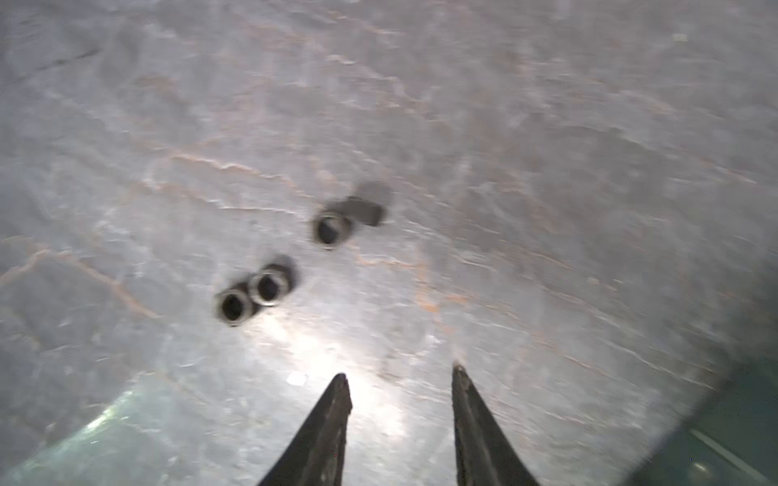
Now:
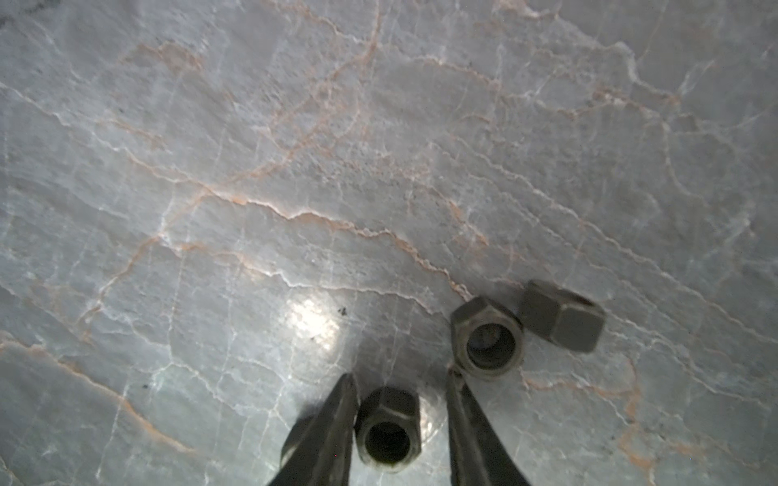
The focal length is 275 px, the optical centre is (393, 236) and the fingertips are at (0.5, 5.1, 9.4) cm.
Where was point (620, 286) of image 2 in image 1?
[407, 202]
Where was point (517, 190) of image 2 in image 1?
[347, 151]
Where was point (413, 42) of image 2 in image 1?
[288, 76]
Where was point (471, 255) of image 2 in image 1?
[325, 187]
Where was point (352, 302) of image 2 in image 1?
[258, 216]
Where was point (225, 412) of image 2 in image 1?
[181, 289]
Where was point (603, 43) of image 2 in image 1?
[383, 76]
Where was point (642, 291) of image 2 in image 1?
[419, 205]
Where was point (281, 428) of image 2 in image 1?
[215, 297]
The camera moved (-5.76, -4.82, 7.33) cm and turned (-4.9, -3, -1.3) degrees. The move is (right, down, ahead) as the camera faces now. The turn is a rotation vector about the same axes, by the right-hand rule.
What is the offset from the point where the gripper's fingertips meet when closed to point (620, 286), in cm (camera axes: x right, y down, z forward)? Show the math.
Same point in image 1: (407, 202)
Lens distortion: small
Without the rotation = (407, 202) rotated by (4.9, 3, 1.3) degrees = (423, 178)
Disparity in x = 423 - 620 = -197 px
Pixels from centre = 423 - 393 = 30 px
Depth = (focal length * move right - pixels from centre * move ahead) / disparity = (275 * (-5.76) - 30 * 7.33) / (-197) = (-1584 - 219.9) / (-197) = -1803.9 / (-197) = 9.2 cm
Right of the camera ≈ 7.6 cm
Down from the camera ≈ 1.5 cm
From the fingertips = (right, down, depth) - fingertips = (7.6, 1.5, 9.2) - (0.5, 5.1, 9.4) = (7.1, -3.6, -0.2) cm
Would closing now pinch that exact spot? no
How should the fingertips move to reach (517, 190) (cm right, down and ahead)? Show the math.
Same point in image 1: (347, 151)
Lens distortion: small
Without the rotation = (347, 151) rotated by (4.9, 3, 1.3) degrees = (363, 124)
Disparity in x = 363 - 517 = -154 px
Pixels from centre = 363 - 393 = -30 px
Depth = (focal length * move right - pixels from centre * move ahead) / disparity = (275 * (-5.76) - (-30) * 7.33) / (-154) = (-1584 - (-219.9)) / (-154) = -1364.1 / (-154) = 8.9 cm
Right of the camera = (x - centre x) * depth / focal length = (517 - 393) * 8.9 / 275 = 4.0 cm
Down from the camera = (y - centre y) * depth / focal length = (190 - 236) * 8.9 / 275 = -1.5 cm
From the fingertips = (right, down, depth) - fingertips = (4.0, -1.5, 8.9) - (0.5, 5.1, 9.4) = (3.5, -6.6, -0.5) cm
Would closing now pinch that exact spot? no
